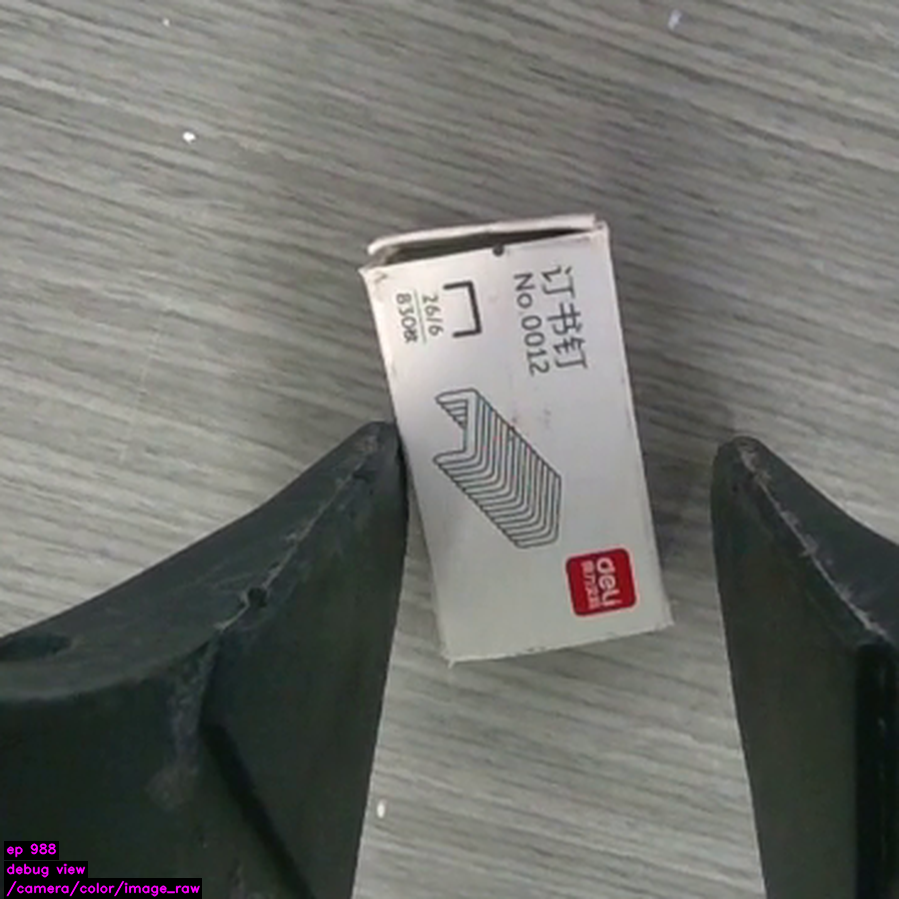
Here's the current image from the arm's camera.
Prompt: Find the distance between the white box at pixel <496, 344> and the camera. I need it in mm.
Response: 132 millimetres

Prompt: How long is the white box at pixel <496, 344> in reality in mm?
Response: 56 millimetres

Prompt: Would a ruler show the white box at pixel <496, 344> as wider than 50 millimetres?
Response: no

